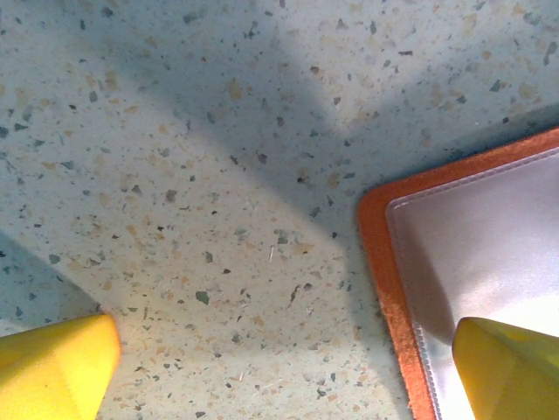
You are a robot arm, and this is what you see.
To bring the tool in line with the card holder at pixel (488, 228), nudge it right.
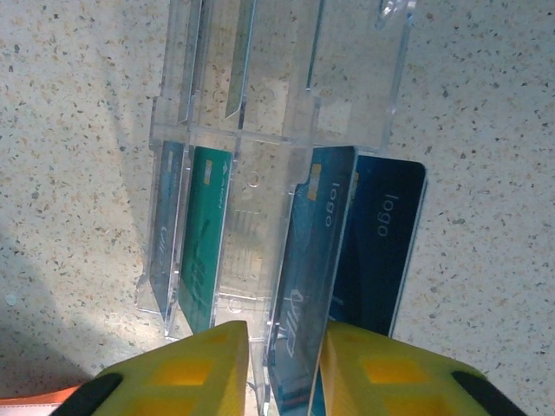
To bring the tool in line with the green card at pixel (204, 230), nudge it left.
